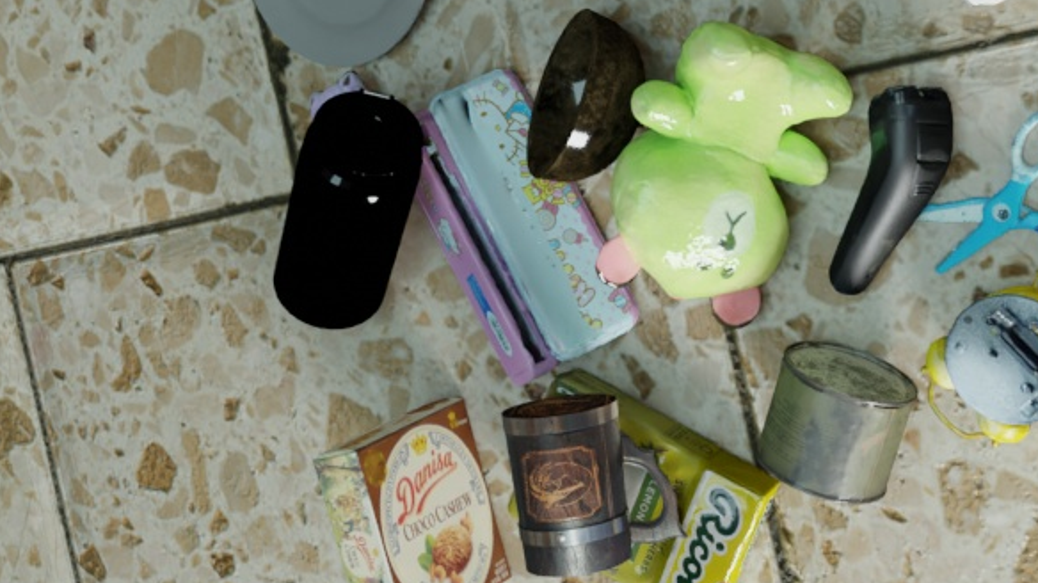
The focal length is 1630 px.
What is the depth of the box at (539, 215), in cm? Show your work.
Edges: (444, 91), (582, 355)
True span ≈ 21.8 cm
Apparent span = √((582 - 444)² + (355 - 91)²) = 298 px
Distance from the camera = focal length · true span / apparent span = 1630 · 21.8 / 298 = 119.2 cm
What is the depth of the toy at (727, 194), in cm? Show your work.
Edges: (764, 36), (671, 297)
True span ≈ 18.3 cm
Apparent span = √((764 - 671)² + (297 - 36)²) = 277 px
Distance from the camera = focal length · true span / apparent span = 1630 · 18.3 / 277 = 107.7 cm
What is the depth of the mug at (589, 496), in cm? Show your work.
Edges: (573, 394), (609, 570)
True span ≈ 12.3 cm
Apparent span = √((609 - 573)² + (570 - 394)²) = 180 px
Distance from the camera = focal length · true span / apparent span = 1630 · 12.3 / 180 = 111.4 cm
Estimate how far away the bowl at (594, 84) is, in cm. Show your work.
Edges: (592, 10), (566, 182)
True span ≈ 12.0 cm
Apparent span = √((592 - 566)² + (182 - 10)²) = 174 px
Distance from the camera = focal length · true span / apparent span = 1630 · 12.0 / 174 = 112.4 cm
